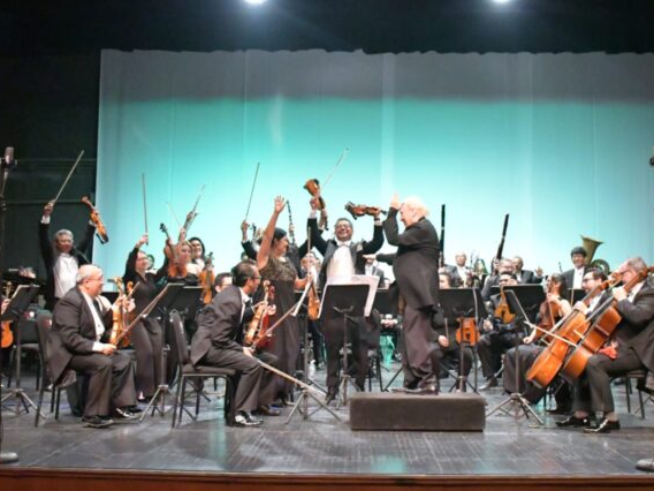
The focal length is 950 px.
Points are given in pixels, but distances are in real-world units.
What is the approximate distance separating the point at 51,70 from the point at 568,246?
786cm

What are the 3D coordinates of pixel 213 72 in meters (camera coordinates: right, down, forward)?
(-1.63, -2.49, 13.61)

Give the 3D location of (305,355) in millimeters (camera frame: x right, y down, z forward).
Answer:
(-163, 841, 7278)

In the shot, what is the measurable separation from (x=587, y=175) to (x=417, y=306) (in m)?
7.50

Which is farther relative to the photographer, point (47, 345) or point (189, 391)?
point (189, 391)

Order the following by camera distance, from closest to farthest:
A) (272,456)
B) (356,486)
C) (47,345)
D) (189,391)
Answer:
(356,486) < (272,456) < (47,345) < (189,391)

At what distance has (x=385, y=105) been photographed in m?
13.6

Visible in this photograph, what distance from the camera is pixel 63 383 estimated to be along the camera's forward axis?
22.1ft

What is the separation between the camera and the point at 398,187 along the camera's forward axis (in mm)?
13475

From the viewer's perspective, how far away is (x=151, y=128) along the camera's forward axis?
535 inches

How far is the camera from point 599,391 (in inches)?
266

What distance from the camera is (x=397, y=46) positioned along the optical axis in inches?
504

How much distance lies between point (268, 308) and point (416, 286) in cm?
122

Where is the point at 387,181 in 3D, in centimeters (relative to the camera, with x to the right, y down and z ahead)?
(85, -90, 1347)

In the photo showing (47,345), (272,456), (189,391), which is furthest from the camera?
(189,391)

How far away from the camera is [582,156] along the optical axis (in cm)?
1360

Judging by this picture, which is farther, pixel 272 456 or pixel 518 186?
pixel 518 186

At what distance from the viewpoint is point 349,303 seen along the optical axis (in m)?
7.35

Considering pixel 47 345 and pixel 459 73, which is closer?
pixel 47 345

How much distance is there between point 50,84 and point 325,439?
30.6 ft

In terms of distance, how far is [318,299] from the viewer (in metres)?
8.30

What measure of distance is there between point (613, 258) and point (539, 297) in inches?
243

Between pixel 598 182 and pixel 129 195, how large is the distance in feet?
21.7
